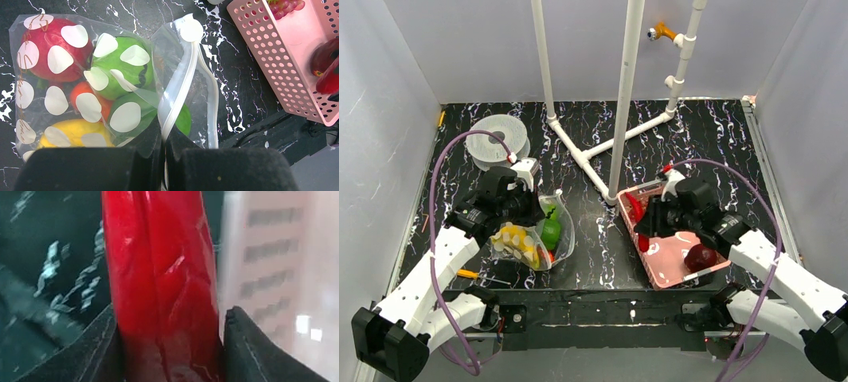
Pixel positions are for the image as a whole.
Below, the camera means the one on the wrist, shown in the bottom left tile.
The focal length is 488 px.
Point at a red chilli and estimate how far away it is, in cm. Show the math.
Pixel: (155, 201)
Edges: (105, 223), (204, 210)
Apparent size = sqrt((204 - 105)^2 + (223 - 210)^2) = 100 px
True size: about 2.3 cm
Distance from the camera = focal length * true size / apparent size = 488 * 2.3 / 100 = 11.2 cm
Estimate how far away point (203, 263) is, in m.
0.113
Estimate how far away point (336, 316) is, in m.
0.251
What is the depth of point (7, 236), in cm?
37.4
